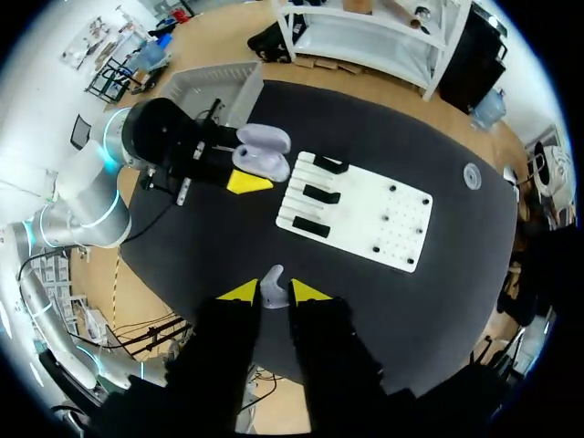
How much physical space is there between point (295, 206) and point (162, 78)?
2682 millimetres

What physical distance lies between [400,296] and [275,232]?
292 mm

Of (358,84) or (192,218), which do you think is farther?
(358,84)

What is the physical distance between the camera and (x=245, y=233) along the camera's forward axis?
39.4 centimetres

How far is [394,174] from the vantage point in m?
0.338

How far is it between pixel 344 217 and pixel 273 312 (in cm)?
23.9

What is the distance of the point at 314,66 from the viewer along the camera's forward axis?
1.226 meters

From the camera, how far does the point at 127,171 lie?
146.1cm

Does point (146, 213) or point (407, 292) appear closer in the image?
point (407, 292)

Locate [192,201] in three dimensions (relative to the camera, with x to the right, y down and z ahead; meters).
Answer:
(-0.212, -0.028, 0.433)

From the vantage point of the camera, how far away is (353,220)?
342 mm

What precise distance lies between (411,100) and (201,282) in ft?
5.496

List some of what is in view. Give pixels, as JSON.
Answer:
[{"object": "small pale earbud", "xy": [272, 288]}]

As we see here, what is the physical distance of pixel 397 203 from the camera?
0.325 meters

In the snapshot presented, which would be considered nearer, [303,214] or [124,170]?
[303,214]

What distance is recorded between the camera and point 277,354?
0.348 meters

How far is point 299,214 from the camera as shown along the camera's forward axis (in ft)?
1.205

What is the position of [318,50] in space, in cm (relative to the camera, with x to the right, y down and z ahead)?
(29.8, -126.9, 108.7)
